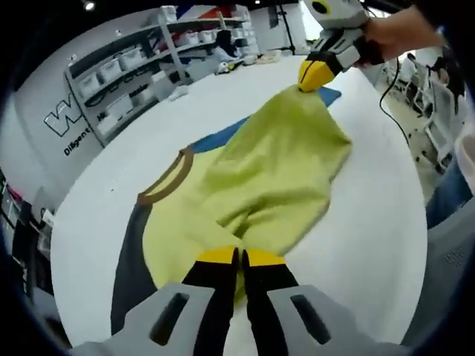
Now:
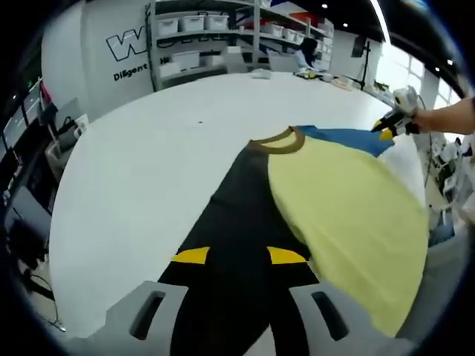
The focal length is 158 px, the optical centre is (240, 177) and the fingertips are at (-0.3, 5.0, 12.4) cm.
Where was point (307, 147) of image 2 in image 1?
[193, 169]
